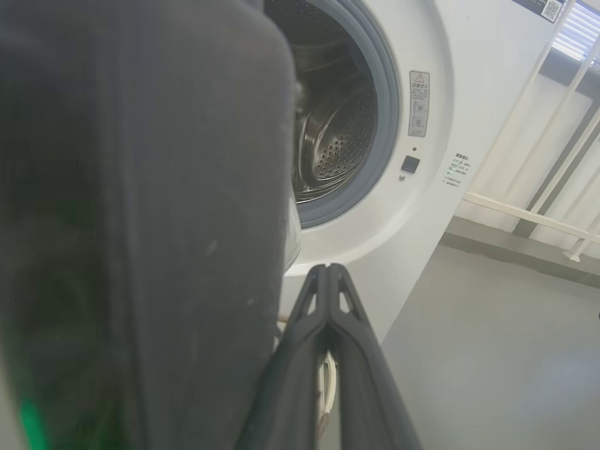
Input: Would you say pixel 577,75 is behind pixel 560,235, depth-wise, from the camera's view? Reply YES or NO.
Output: NO.
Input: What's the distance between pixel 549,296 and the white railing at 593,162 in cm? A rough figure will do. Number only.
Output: 59
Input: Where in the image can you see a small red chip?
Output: Not in the image.
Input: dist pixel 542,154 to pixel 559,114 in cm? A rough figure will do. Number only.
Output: 17
